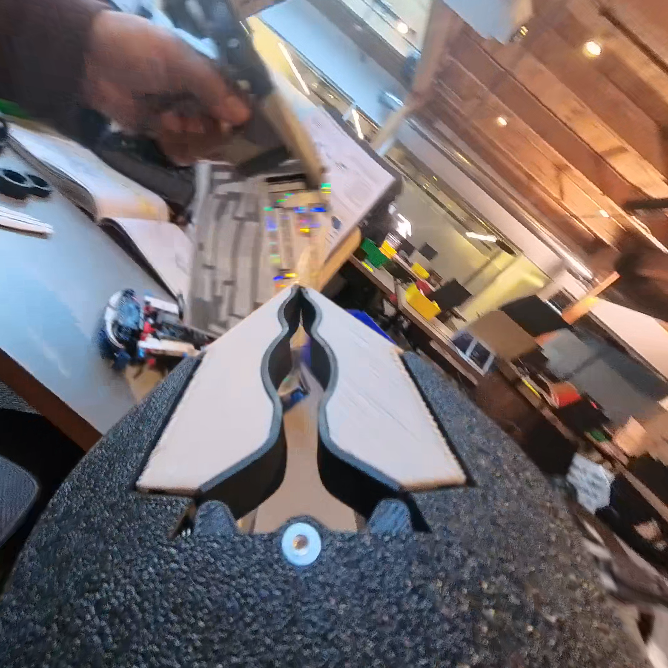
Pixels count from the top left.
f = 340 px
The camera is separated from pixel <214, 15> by 21cm.
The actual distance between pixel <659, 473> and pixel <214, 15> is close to 492cm.
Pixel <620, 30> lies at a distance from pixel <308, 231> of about 458cm.
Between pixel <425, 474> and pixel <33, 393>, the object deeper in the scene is pixel <33, 393>.
